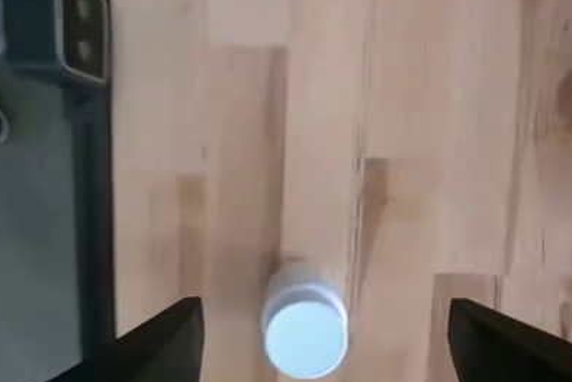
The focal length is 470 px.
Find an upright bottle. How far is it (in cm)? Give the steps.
Position in the image: (304, 326)
Endpoints: (262, 320), (347, 320)
Span in pixels = 347 − 262 = 85 px
Real span ≈ 3.8 cm
Depth = focal length × real span ÷ span in pixels = 470 × 3.8 ÷ 85 = 21.0 cm
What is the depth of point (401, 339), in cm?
27.7
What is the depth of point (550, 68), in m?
0.25
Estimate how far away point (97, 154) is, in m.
0.26
